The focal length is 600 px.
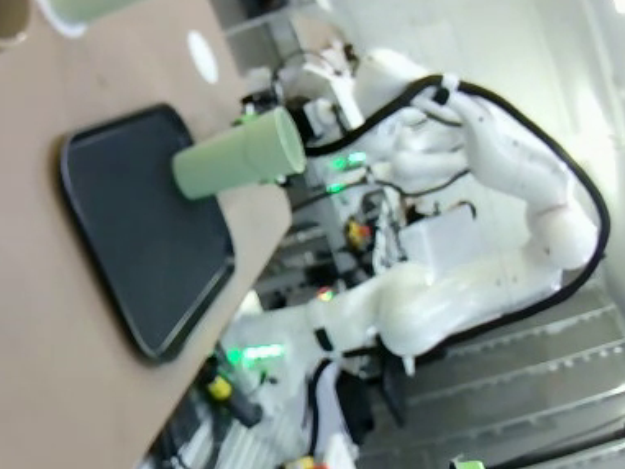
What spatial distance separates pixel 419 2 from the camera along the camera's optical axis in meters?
5.211

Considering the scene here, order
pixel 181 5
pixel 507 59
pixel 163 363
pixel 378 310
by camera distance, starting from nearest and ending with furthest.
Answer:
pixel 163 363 → pixel 181 5 → pixel 378 310 → pixel 507 59

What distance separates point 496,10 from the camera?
5122 mm

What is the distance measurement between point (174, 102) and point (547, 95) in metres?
5.140

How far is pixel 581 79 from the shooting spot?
4.595m

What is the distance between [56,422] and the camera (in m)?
0.440

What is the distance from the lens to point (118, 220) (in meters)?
0.618

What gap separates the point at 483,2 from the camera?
16.823ft

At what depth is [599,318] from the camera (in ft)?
16.076

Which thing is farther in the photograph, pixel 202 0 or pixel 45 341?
pixel 202 0

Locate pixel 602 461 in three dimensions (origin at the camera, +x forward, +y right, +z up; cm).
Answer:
(361.8, 206.3, -151.3)

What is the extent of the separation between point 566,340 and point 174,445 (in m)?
4.659

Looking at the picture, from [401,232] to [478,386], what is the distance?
7.289 ft

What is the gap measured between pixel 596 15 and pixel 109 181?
4.246m

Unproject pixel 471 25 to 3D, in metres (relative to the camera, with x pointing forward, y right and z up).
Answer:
(5.211, 1.505, 1.933)

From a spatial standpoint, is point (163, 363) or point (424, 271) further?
point (424, 271)

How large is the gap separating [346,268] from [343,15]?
3.370 meters

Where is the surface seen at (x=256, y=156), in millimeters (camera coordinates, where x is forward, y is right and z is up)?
(750, -69, 99)

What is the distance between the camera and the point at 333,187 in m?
2.643

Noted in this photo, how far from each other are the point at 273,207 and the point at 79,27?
23.30 inches

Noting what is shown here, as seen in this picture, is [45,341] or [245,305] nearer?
[45,341]

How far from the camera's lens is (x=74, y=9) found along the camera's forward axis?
0.602 metres

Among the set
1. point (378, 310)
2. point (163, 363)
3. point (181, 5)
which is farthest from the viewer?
point (378, 310)
